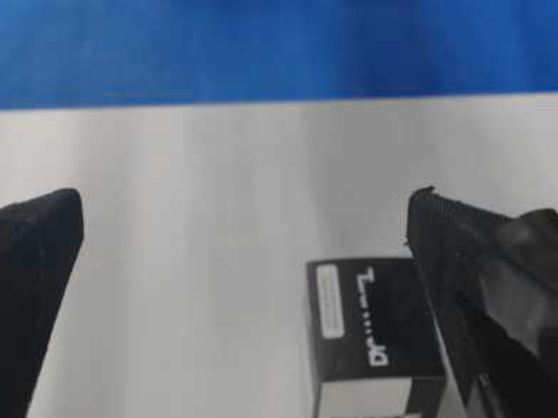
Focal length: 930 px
### When you look at this picture and think about how far things are from the camera, which would you say is nearer, the point at (402, 113) or the point at (266, 266)?
A) the point at (266, 266)
B) the point at (402, 113)
A) the point at (266, 266)

### In the actual world, the point at (402, 113) is how far from the point at (64, 132)?
A) 33.2 centimeters
B) 58.3 centimeters
C) 102.4 centimeters
D) 18.9 centimeters
D) 18.9 centimeters

### quick q: the point at (107, 221) under 24 centimeters from the cam?
A) No
B) Yes
A) No

### Based on this photo, what's the distance between the point at (266, 266) and the point at (101, 371)?
A) 16.0 centimeters
B) 9.4 centimeters
B) 9.4 centimeters

### Let me know the depth of the point at (513, 63).
A) 67.1 centimeters
B) 128.3 centimeters
A) 67.1 centimeters

### quick check: the point at (64, 132) or the point at (215, 292) closer to cam?
A) the point at (215, 292)
B) the point at (64, 132)
A) the point at (215, 292)

### The point at (215, 292) to the point at (513, 63), how far?
A) 54.1 centimeters
B) 33.8 centimeters
C) 13.2 centimeters
D) 21.1 centimeters
B) 33.8 centimeters

### Need depth of the point at (101, 371) from the camera.
A) 222.2 centimeters
B) 71.8 centimeters
C) 126.3 centimeters
D) 40.8 centimeters
D) 40.8 centimeters

